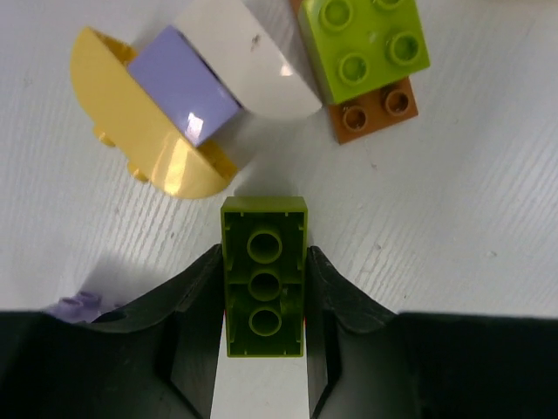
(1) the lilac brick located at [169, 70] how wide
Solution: It measures about 1.8 cm.
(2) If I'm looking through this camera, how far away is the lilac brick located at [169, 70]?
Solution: The lilac brick located at [169, 70] sits about 9.6 cm away.
